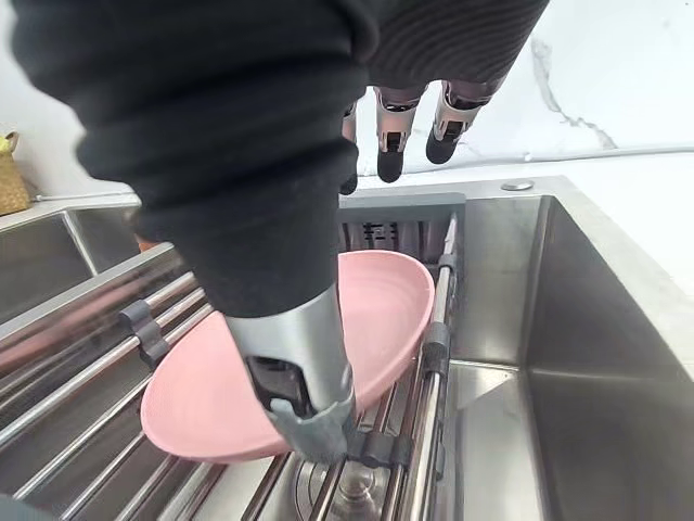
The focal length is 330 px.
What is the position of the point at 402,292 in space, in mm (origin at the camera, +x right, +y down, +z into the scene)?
(46, 14, 236)

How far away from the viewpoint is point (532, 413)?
312mm

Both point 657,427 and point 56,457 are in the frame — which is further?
point 56,457

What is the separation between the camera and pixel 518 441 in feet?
0.977

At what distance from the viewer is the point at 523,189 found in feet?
0.955

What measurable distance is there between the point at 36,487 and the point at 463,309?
1.129 ft

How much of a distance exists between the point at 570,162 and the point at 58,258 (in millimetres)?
791

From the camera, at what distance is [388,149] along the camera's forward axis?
0.188 m

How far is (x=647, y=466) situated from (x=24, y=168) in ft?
3.253

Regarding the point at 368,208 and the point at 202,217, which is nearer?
the point at 202,217

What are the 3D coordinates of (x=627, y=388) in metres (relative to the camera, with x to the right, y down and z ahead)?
(0.135, 0.054, 0.152)

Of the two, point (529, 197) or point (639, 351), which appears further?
point (529, 197)

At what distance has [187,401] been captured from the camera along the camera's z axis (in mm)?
200

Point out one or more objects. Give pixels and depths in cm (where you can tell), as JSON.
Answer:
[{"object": "basin wall", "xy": [586, 294]}, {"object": "rack rail", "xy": [428, 392], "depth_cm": 13.0}, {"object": "plate", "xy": [380, 315], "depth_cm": 23.7}]

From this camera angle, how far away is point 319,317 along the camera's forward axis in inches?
2.64

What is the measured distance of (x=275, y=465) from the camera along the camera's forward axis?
0.198 metres

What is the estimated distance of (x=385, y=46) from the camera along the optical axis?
7.6 cm

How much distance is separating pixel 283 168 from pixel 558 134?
468 mm
